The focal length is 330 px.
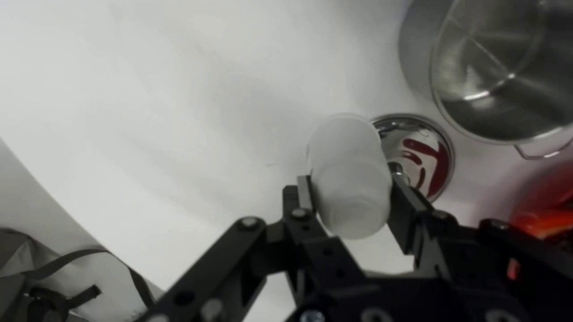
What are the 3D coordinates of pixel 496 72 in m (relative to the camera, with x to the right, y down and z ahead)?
(0.137, -0.058, 0.215)

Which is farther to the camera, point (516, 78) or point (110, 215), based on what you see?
point (110, 215)

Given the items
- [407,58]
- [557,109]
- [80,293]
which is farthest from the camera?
[80,293]

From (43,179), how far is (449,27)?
33.3cm

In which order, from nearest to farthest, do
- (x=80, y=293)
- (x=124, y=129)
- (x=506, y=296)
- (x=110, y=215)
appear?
(x=506, y=296) < (x=124, y=129) < (x=110, y=215) < (x=80, y=293)

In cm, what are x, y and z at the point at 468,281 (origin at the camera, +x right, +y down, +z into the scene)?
(4.8, 3.2, 8.7)

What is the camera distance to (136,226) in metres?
0.30

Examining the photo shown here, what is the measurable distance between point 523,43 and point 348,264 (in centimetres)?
19.9

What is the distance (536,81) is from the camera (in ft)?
0.62

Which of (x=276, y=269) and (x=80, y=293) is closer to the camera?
(x=276, y=269)

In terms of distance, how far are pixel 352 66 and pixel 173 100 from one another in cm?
13.0

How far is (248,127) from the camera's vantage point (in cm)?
24.7

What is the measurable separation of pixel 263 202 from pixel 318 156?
124mm

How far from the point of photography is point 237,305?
99 mm

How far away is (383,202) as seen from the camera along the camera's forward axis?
14.2 cm

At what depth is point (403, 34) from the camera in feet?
0.69

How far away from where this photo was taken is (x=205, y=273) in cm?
9.3

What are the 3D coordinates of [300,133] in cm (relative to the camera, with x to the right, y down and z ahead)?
(1.0, -2.1, 24.7)

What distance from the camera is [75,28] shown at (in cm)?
22.1

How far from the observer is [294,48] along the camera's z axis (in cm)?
21.9

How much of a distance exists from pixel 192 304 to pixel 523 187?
0.28m

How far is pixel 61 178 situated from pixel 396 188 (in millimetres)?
272

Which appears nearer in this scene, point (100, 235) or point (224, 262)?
point (224, 262)
